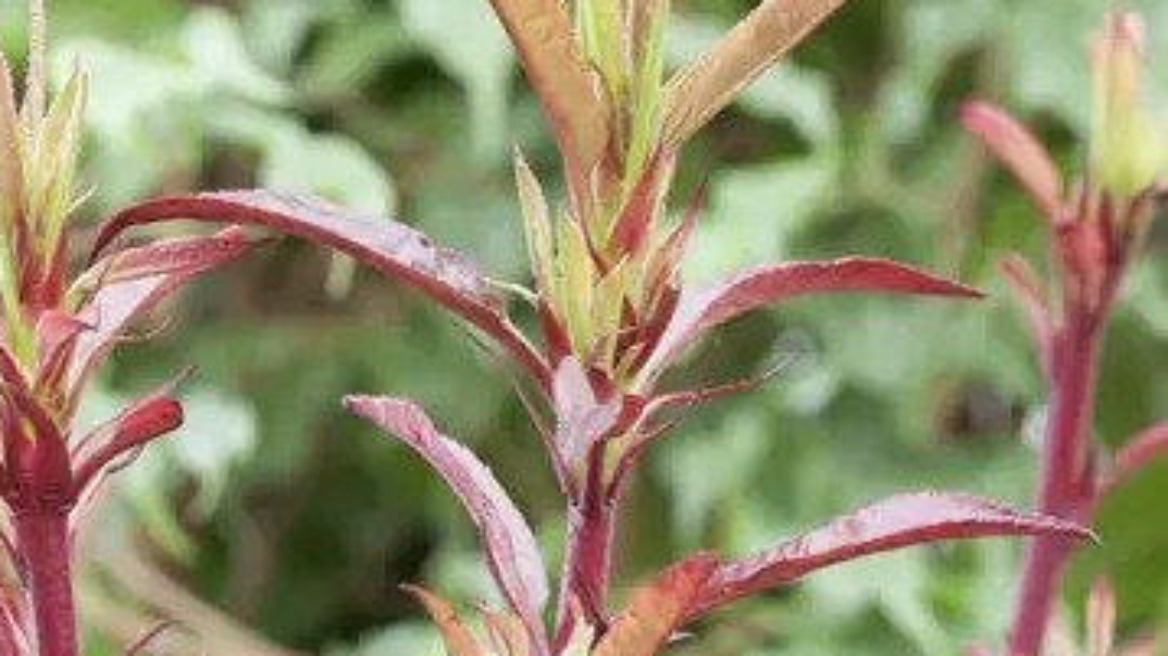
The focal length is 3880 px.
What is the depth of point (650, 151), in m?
0.358
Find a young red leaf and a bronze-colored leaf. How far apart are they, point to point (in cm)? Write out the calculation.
Young red leaf: pixel (353, 243), depth ≈ 37.0 cm
Bronze-colored leaf: pixel (761, 44), depth ≈ 36.7 cm
Offset across the image ≈ 4.3 cm
Depth offset = 37.0 - 36.7 = 0.3 cm
Total distance = √(offset across the image² + depth offset²) = √(4.3² + 0.3²) = 4.3 cm
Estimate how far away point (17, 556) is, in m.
0.355
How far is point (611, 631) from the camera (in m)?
0.344
